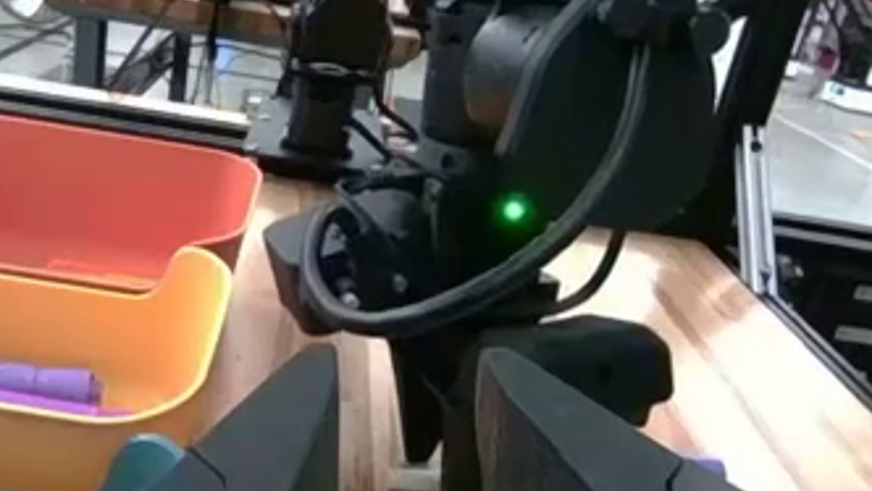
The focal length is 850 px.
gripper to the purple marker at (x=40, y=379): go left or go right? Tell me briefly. The purple marker at (x=40, y=379) lies to the gripper's left.
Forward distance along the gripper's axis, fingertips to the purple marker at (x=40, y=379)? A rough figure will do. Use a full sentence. Depth-wise, along the approach, the purple marker at (x=40, y=379) lies in front of the fingers by 0.23 m.
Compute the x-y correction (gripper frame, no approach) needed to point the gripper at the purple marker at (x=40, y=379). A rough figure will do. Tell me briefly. Move 0.15 m to the left and 0.13 m down.
